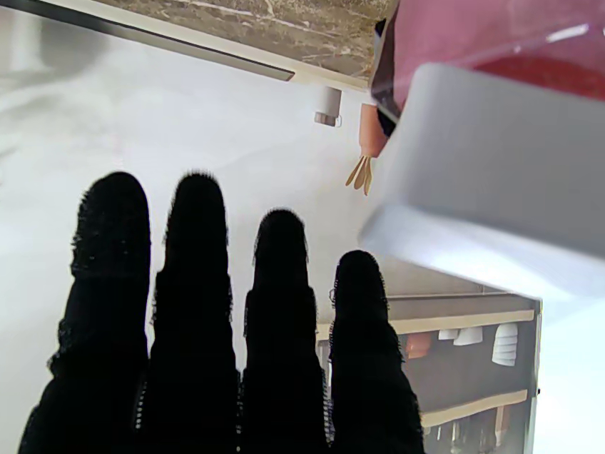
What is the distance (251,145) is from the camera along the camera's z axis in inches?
25.50

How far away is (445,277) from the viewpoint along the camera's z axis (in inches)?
34.42

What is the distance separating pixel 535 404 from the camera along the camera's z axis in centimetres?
105.8

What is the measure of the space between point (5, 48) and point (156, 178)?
0.801 ft

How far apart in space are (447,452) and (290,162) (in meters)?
0.740

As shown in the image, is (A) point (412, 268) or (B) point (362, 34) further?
(A) point (412, 268)

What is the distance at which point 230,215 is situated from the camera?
2.081 ft

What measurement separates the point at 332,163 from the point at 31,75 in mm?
483

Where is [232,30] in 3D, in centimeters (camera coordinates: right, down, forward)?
(-8.9, -25.1, 48.8)

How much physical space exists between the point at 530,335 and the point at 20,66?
1200 millimetres

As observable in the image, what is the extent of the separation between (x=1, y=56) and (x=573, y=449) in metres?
1.414

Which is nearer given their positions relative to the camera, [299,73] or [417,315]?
[299,73]

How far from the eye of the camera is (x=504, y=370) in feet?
3.229

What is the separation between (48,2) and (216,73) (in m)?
0.237

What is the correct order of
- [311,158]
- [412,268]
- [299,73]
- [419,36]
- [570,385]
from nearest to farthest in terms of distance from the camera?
[419,36], [299,73], [311,158], [412,268], [570,385]

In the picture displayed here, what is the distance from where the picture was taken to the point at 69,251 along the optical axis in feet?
1.710

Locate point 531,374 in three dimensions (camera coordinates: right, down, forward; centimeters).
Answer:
(59.1, 38.0, 104.3)

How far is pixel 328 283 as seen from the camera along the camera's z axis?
0.727m

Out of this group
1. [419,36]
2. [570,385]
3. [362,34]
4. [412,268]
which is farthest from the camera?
[570,385]

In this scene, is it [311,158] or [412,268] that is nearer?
[311,158]

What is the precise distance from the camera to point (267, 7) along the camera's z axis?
42.9cm

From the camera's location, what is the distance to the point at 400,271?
809mm

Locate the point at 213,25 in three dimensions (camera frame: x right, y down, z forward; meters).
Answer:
(-0.112, -0.253, 0.478)
